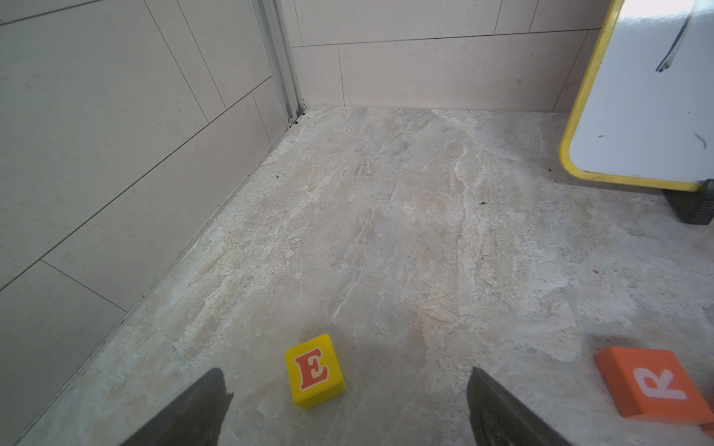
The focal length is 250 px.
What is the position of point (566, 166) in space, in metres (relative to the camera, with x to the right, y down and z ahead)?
(0.185, -0.054, 0.210)

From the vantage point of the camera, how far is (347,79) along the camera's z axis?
40.9 cm

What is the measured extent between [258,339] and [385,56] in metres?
0.396

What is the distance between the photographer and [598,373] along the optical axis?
0.140 m

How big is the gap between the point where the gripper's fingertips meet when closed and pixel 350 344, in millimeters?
75

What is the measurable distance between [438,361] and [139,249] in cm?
30.2

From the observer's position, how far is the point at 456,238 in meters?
0.208

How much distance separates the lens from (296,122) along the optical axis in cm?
40.7

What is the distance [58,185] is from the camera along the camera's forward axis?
20.2cm

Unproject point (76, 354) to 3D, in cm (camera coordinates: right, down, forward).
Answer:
(-24.8, 10.2, 22.7)

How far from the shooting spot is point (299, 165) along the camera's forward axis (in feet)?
1.041

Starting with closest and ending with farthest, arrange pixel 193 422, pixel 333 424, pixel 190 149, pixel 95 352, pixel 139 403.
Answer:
1. pixel 193 422
2. pixel 333 424
3. pixel 139 403
4. pixel 95 352
5. pixel 190 149

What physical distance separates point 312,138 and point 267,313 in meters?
0.250

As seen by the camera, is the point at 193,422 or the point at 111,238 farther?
the point at 111,238

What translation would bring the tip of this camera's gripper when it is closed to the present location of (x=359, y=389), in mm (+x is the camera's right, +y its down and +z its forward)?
(7, 37, 55)

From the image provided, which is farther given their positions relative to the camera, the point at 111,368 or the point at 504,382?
the point at 111,368

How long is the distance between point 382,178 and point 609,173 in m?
0.190

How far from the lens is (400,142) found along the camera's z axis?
1.021 feet

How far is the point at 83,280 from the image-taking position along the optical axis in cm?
22.5

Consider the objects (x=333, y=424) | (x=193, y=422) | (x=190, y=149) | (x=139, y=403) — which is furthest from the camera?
(x=190, y=149)

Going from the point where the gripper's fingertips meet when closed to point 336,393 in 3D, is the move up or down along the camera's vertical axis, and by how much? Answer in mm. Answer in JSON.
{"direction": "down", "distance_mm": 36}

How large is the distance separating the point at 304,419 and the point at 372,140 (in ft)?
0.938

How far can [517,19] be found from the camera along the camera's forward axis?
30.4cm

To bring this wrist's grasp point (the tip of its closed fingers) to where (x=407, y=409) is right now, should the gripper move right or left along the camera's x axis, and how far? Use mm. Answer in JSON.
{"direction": "right", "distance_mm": 34}

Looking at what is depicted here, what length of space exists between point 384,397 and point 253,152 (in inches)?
13.99

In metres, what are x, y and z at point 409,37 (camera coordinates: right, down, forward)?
(0.089, -0.263, 0.354)
